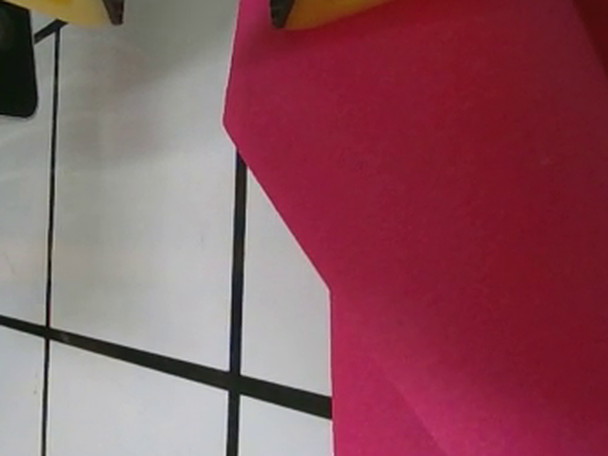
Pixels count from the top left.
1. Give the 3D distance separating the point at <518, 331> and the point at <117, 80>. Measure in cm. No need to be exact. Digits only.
14
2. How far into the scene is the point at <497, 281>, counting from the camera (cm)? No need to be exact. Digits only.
9
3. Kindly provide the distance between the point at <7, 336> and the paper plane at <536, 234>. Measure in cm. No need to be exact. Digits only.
21
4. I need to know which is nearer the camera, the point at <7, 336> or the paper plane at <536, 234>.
paper plane at <536, 234>
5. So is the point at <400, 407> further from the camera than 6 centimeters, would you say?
Yes.
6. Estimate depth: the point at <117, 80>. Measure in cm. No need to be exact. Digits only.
19
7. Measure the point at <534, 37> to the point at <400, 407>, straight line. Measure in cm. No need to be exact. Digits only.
5
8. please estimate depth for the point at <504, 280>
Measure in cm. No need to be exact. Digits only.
9
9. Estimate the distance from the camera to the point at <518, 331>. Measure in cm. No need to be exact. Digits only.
9
